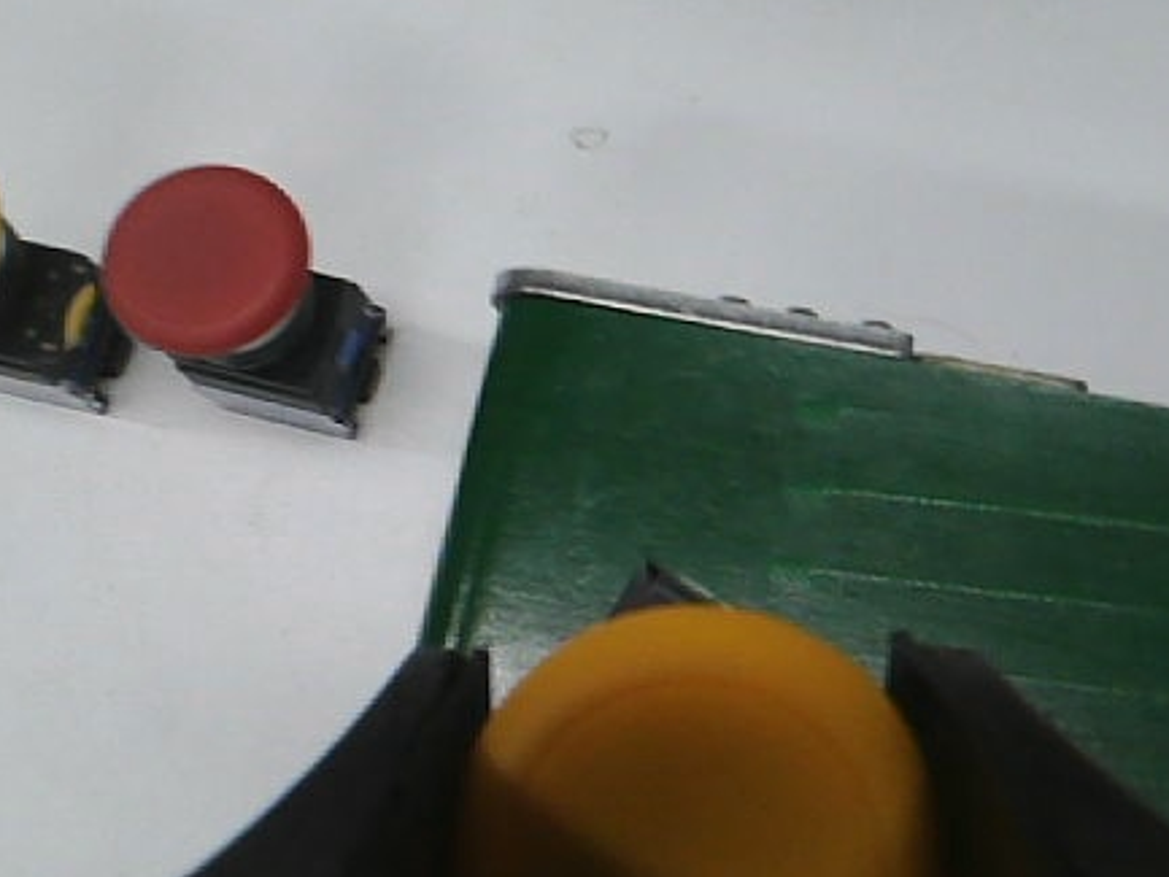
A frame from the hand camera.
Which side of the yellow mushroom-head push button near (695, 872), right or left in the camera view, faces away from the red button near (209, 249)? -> Right.
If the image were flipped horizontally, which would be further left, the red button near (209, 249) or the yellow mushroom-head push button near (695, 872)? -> The yellow mushroom-head push button.
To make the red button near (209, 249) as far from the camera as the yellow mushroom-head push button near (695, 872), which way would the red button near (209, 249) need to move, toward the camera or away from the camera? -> Toward the camera.
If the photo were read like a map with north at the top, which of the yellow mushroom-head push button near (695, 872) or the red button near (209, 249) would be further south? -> The yellow mushroom-head push button.
